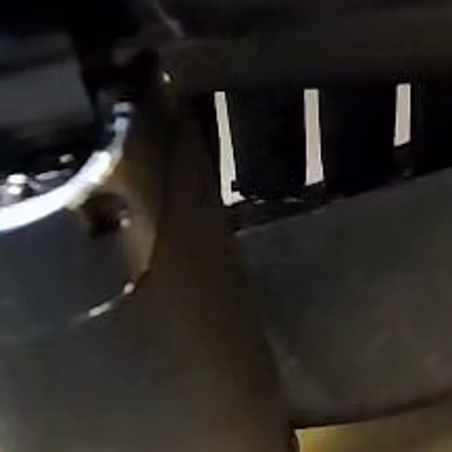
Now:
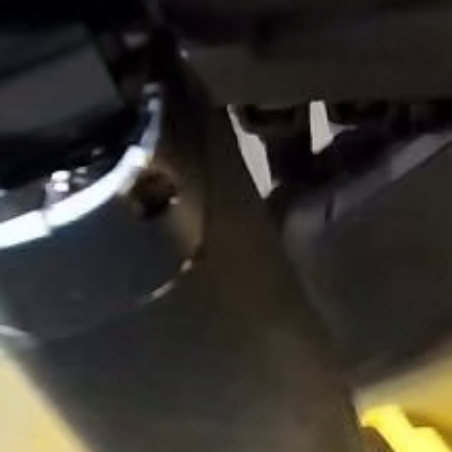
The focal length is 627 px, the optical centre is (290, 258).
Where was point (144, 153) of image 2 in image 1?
moved
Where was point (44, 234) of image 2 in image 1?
moved
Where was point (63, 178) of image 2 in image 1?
moved
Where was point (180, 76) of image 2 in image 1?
on the gripper
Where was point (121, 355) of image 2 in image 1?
on the gripper
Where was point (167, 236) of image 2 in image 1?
on the gripper
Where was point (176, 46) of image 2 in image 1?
on the gripper
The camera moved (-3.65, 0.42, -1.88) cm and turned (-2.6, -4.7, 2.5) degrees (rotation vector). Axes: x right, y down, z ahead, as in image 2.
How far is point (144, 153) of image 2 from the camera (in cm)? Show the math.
In image 1: it moved, so can't triangulate
Depth by eye ~ 5.8 cm
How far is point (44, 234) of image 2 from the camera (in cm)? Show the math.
In image 1: it moved, so can't triangulate
Depth by eye ~ 5.7 cm
